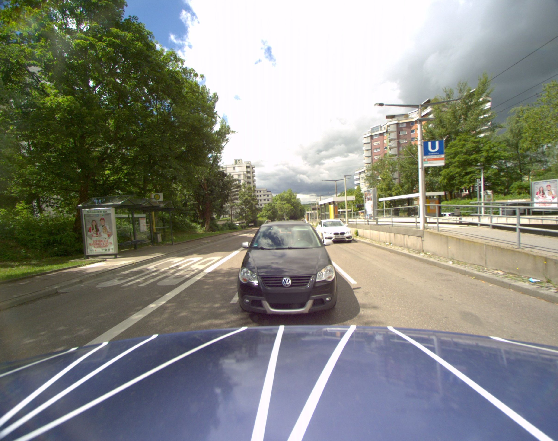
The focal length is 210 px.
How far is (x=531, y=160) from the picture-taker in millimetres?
38801

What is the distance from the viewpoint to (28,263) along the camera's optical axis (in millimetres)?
9749

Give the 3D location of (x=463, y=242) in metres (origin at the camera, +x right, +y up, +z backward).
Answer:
(5.28, -0.62, -5.94)

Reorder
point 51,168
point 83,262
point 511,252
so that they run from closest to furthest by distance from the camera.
point 511,252 → point 83,262 → point 51,168

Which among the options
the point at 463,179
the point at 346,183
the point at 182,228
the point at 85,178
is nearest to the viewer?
the point at 85,178

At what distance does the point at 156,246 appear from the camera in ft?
45.8

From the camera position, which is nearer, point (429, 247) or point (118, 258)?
point (429, 247)

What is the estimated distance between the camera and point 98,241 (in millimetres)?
9164

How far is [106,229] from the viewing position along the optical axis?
9146 mm

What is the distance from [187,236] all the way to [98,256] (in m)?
13.0

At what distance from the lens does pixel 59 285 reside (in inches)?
228

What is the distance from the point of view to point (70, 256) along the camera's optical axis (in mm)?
11232

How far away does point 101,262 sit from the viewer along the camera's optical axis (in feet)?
30.2

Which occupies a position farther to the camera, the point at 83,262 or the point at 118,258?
the point at 118,258

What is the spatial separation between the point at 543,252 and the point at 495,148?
42671 mm

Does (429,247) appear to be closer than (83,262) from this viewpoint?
Yes

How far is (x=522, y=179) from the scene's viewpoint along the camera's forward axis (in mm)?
34684

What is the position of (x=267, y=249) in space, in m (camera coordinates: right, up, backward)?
(-0.27, -0.70, -5.11)

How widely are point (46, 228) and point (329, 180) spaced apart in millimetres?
41964

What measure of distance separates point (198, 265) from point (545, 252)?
981 cm

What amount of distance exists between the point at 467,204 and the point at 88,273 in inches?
1569

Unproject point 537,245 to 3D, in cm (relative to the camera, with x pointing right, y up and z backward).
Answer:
(652, -63, -522)

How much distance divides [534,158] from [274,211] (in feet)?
194
